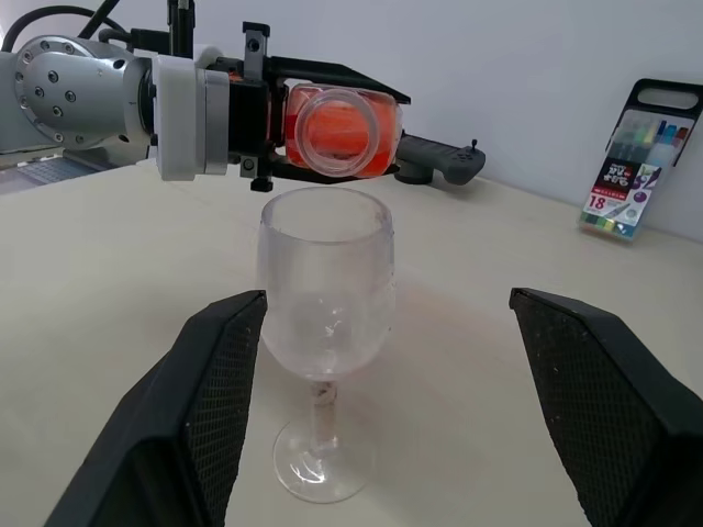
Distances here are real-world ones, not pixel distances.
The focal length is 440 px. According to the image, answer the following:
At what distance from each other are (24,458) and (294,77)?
28.6 cm

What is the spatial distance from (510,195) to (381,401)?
18.02 inches

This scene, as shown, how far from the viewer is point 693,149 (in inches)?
20.59

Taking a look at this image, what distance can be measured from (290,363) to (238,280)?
0.812ft

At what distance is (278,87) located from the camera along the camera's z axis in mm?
217

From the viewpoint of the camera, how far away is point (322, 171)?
21.7 cm

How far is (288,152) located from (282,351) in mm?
101

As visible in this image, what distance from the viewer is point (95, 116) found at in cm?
22.4

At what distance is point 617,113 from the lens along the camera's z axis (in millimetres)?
562

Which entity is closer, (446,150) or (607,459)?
(607,459)

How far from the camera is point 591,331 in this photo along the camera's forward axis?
73mm

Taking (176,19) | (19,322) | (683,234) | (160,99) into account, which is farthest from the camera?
(683,234)

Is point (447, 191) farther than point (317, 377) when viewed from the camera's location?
Yes

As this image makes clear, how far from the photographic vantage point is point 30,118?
0.23 m

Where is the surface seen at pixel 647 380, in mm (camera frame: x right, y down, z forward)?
(44, 17, 63)

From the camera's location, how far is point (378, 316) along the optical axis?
207 mm

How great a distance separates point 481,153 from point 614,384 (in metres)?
0.64

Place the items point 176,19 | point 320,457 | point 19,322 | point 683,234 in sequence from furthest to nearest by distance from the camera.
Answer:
point 683,234 → point 19,322 → point 320,457 → point 176,19

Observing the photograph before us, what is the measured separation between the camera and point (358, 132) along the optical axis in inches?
8.12

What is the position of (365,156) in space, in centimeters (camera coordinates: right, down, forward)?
(0.9, -5.2, 21.2)

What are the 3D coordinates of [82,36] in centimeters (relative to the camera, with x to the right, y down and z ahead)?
(-16.0, -13.8, 25.9)

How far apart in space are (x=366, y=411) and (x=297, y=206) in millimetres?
171

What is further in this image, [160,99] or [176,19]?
[176,19]
